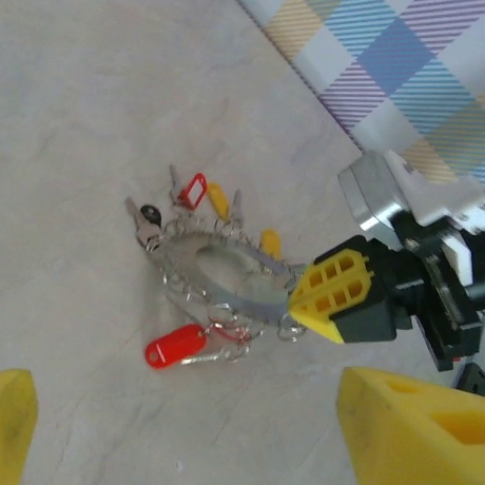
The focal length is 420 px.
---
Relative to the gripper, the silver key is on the left.
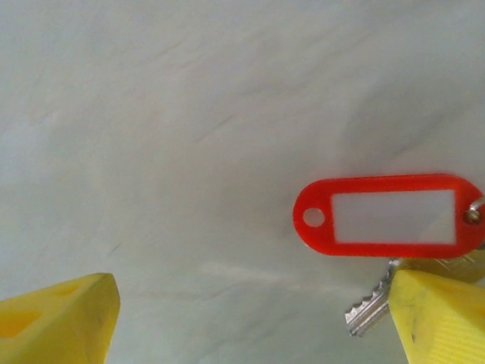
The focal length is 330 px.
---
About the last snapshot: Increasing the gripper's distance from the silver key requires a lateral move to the left.
